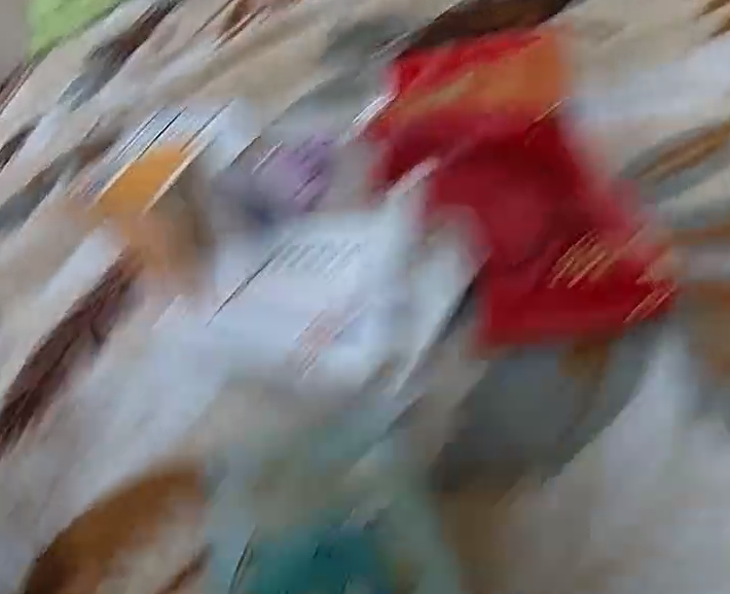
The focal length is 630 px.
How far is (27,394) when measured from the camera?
0.250 meters

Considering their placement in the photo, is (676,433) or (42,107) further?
(42,107)

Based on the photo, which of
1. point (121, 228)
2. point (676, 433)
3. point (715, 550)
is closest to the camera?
point (715, 550)

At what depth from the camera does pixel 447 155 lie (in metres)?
0.170

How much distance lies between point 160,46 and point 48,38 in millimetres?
287

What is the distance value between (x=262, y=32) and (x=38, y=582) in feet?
1.070

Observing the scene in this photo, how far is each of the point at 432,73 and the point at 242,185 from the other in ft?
0.299

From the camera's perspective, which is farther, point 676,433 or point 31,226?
point 31,226

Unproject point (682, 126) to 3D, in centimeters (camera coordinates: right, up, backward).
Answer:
(10.8, 6.5, -19.7)

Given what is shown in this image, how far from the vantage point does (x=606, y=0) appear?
10.50 inches

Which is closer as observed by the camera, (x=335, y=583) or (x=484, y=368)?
(x=335, y=583)

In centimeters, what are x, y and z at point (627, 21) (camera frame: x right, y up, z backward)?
(11.5, 13.1, -25.0)

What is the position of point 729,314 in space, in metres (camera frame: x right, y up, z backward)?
(0.096, 0.000, -0.149)

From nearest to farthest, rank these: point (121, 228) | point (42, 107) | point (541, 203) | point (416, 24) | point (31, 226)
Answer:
1. point (541, 203)
2. point (121, 228)
3. point (416, 24)
4. point (31, 226)
5. point (42, 107)

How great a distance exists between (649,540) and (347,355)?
3.23 inches

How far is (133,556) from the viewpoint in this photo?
17.3 centimetres

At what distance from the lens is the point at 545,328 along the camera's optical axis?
159 millimetres

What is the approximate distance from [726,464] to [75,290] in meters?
0.275

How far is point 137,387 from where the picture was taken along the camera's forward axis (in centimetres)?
22.1

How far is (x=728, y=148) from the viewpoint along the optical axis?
0.602ft

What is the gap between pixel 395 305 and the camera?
0.152 meters

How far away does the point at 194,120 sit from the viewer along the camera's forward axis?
236 millimetres
